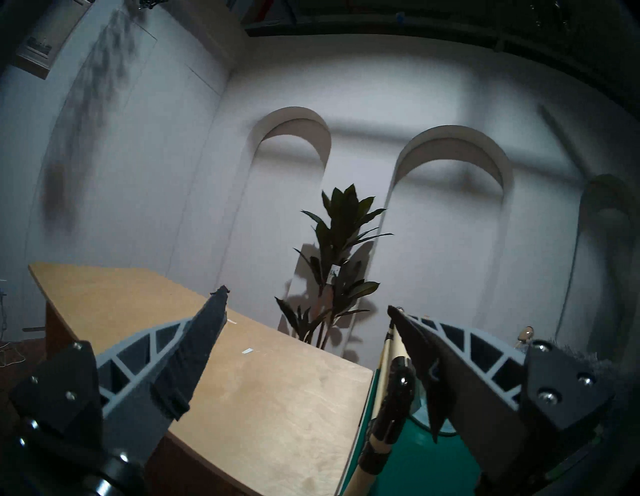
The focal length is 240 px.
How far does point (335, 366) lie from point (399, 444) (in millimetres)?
358

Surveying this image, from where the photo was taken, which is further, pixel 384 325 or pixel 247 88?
pixel 247 88

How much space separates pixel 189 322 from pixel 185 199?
94.93 inches

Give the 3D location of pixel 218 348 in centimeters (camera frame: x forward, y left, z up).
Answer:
(66.8, 27.4, -29.3)

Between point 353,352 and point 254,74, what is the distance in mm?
2607

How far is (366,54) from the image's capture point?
5.984 feet

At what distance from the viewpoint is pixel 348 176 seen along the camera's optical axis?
5.720 feet

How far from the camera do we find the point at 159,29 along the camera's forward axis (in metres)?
1.380

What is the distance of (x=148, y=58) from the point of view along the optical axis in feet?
4.676

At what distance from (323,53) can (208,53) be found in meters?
1.023

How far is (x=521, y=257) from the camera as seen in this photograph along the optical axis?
134.7cm

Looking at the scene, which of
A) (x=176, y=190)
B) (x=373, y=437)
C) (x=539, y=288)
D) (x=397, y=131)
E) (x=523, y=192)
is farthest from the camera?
(x=176, y=190)

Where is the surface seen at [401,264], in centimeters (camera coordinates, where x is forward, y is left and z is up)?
(175.2, -63.7, -13.1)

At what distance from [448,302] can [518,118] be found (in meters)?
1.389

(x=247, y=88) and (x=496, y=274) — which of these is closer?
(x=496, y=274)

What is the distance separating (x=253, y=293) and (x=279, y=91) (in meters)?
1.780

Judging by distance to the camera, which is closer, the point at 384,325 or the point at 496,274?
the point at 496,274

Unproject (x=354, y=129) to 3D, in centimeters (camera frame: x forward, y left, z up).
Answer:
(177.5, -29.6, 87.7)

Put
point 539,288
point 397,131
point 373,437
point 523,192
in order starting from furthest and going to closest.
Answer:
point 397,131, point 523,192, point 539,288, point 373,437

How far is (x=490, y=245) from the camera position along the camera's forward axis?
1572 millimetres

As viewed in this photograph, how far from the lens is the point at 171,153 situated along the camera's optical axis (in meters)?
1.880

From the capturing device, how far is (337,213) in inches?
55.49

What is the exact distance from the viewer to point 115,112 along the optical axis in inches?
53.90
